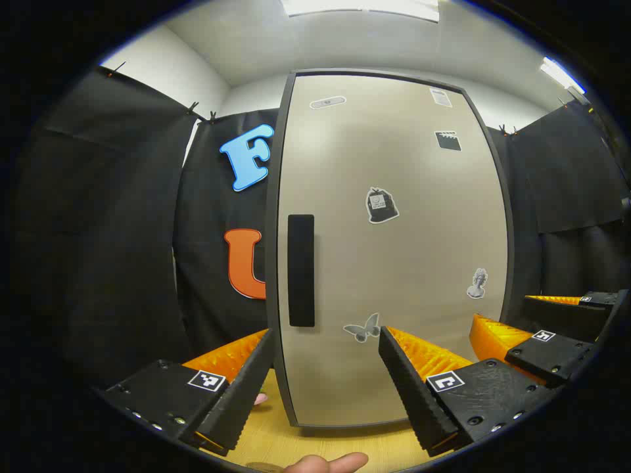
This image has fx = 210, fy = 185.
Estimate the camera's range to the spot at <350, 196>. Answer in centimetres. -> 26 cm
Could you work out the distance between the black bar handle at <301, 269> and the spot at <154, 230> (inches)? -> 32 in
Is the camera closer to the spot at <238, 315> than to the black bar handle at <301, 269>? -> No
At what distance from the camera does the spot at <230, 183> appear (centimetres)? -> 89 cm
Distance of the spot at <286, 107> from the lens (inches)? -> 11 in
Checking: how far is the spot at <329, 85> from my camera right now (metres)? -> 0.27 m
